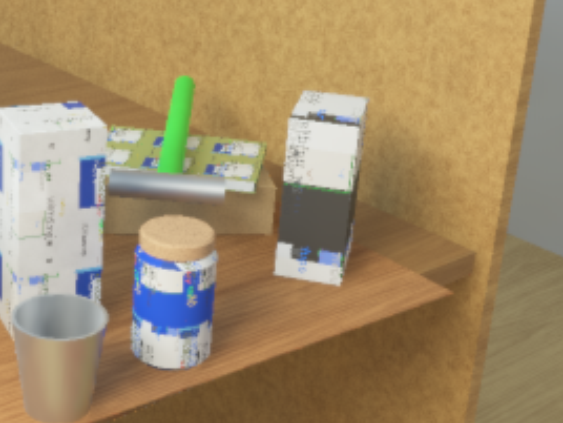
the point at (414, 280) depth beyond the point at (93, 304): 272 mm
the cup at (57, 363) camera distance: 844 mm
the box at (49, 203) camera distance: 930 mm
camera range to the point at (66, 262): 960 mm
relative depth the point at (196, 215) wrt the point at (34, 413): 328 mm
